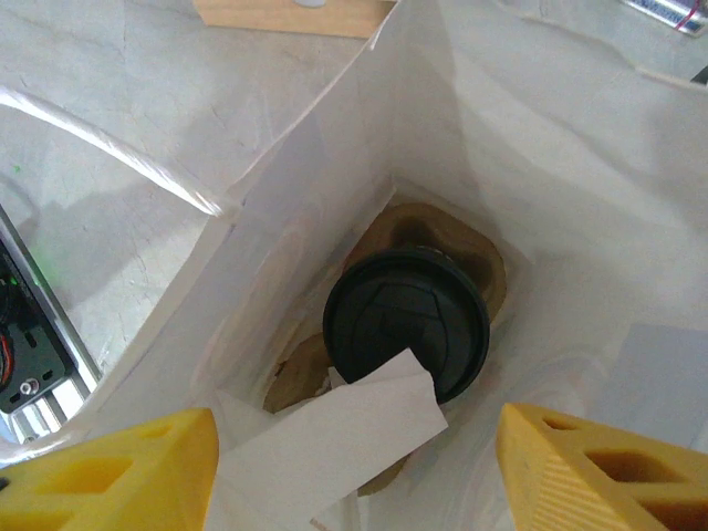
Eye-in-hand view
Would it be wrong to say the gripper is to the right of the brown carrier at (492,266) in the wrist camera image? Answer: yes
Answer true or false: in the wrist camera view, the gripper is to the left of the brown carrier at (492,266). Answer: true
